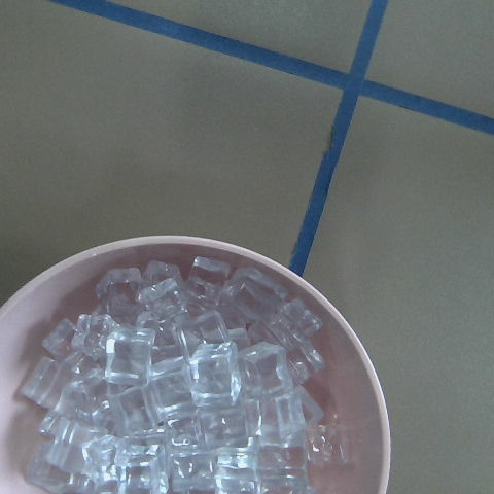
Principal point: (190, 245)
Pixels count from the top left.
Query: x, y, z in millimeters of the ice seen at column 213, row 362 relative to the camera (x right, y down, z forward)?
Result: [12, 62, 250]
